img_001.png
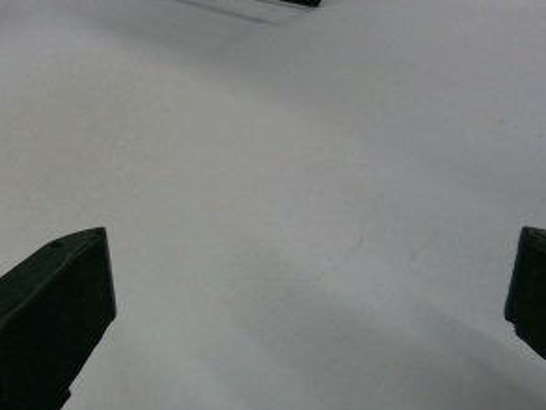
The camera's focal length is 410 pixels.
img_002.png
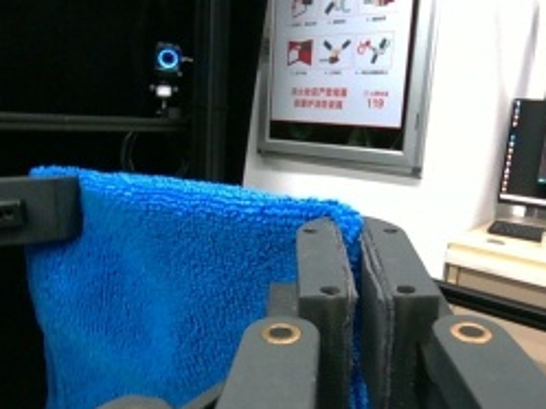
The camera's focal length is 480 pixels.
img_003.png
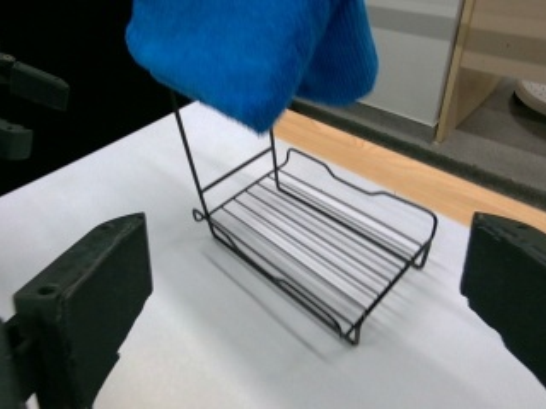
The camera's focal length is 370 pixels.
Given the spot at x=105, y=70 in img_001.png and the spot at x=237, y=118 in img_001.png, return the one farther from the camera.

the spot at x=105, y=70 in img_001.png

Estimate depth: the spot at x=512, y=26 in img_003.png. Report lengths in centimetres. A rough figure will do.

115 centimetres

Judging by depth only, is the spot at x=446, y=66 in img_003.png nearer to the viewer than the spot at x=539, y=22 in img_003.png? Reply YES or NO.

NO

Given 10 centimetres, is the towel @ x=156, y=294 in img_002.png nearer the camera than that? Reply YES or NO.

NO

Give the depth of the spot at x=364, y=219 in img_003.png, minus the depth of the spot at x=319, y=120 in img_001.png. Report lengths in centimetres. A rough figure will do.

23 centimetres

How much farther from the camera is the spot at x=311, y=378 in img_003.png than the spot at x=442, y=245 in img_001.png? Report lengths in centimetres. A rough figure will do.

16 centimetres

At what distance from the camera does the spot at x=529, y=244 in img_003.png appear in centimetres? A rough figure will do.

8 centimetres

